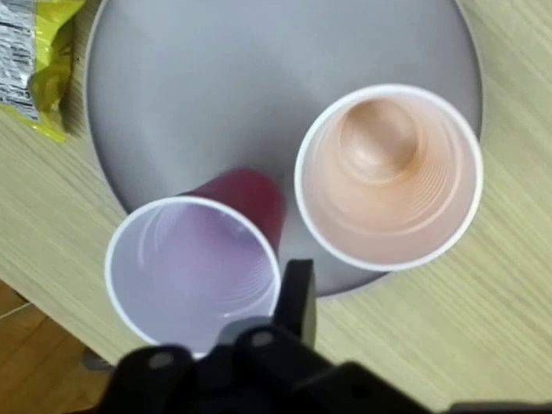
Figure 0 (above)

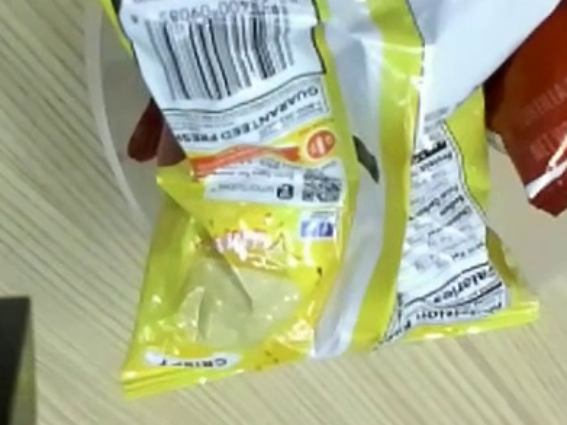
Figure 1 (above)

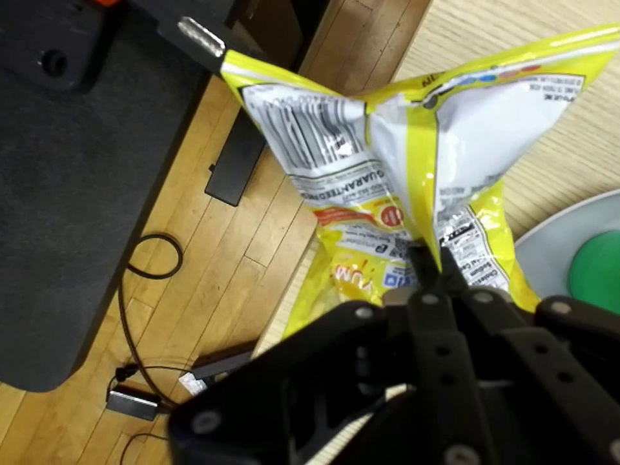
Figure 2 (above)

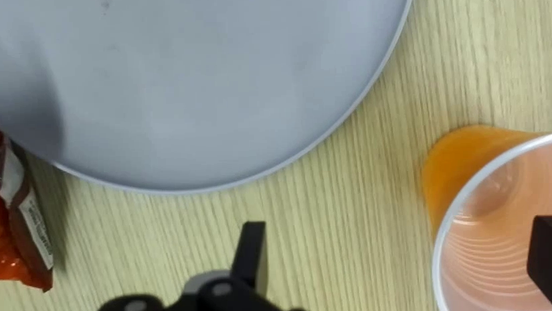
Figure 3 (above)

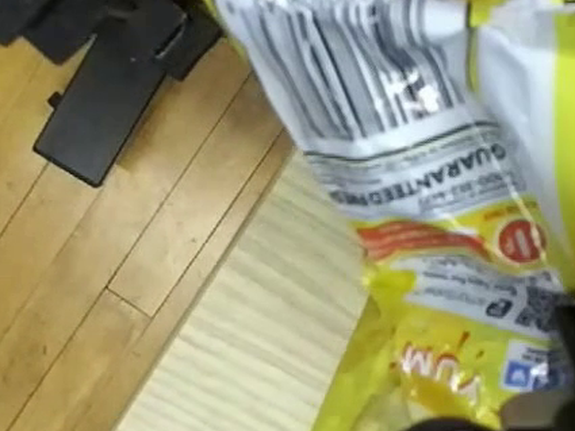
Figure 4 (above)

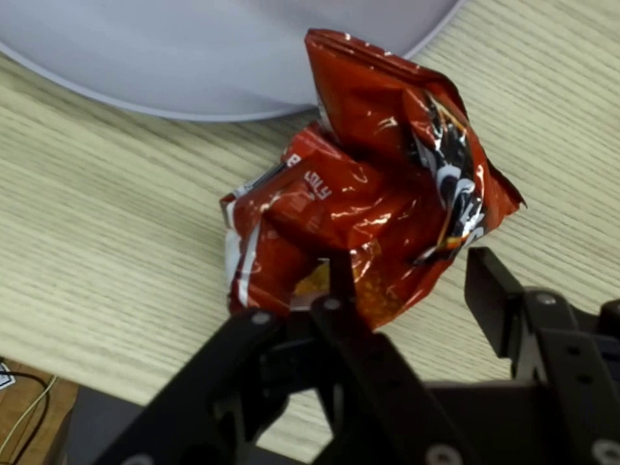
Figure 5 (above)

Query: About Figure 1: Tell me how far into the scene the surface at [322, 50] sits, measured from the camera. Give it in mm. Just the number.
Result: 248
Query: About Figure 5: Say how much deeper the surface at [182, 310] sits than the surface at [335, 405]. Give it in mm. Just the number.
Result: 105
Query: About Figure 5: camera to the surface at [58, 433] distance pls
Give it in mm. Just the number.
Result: 710
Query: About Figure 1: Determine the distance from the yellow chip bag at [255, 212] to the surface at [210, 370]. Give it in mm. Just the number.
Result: 51
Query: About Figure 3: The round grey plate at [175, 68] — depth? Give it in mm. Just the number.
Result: 277
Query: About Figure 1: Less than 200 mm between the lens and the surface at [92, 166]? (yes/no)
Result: No.
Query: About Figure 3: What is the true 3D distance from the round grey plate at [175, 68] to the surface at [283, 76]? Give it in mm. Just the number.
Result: 59
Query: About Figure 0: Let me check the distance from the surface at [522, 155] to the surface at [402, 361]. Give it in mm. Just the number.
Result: 183
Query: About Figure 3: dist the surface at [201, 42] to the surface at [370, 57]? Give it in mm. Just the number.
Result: 92
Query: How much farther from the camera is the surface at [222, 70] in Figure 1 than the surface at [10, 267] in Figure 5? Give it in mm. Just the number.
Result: 41
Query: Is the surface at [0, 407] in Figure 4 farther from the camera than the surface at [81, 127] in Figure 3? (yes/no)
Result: Yes.
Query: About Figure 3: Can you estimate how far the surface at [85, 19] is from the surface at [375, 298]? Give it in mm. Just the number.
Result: 233
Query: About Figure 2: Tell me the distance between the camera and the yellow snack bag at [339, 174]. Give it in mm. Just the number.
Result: 159
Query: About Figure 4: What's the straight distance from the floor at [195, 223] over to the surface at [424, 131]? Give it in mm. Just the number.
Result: 946
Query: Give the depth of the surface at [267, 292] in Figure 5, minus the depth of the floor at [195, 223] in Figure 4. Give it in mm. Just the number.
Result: -940
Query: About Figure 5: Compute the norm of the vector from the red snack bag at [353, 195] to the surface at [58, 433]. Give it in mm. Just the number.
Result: 743
